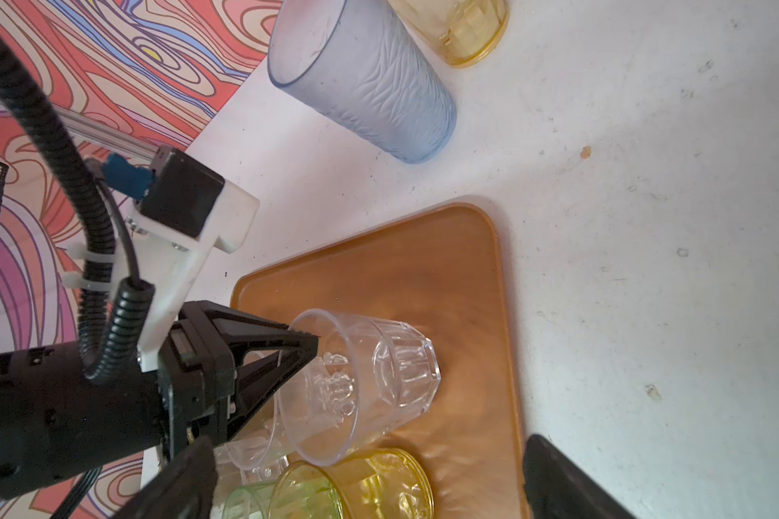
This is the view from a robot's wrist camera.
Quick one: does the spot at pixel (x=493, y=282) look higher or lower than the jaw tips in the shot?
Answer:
higher
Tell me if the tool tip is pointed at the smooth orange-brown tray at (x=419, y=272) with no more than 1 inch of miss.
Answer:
no
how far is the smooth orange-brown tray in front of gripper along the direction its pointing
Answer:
about 7.1 inches
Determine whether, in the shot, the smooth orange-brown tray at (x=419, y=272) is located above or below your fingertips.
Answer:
above
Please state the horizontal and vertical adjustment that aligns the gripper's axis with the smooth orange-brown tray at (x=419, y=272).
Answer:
2.0 inches to the right, 1.6 inches down
